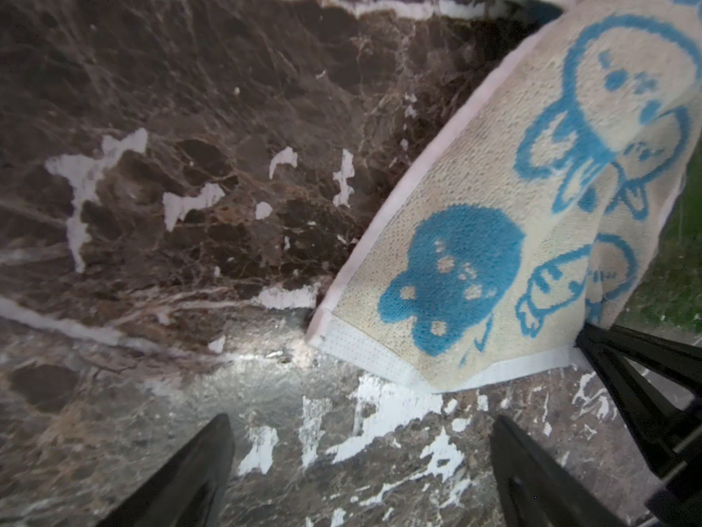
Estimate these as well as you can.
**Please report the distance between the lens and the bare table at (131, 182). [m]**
I'd say 0.095m.

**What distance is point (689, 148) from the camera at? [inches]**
I'd say 6.7in.

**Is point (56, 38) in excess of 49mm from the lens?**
yes

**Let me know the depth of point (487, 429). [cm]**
Its depth is about 19.2cm.

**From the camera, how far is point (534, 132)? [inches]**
About 4.1in.

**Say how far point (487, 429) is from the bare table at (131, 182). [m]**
Close to 0.224m.

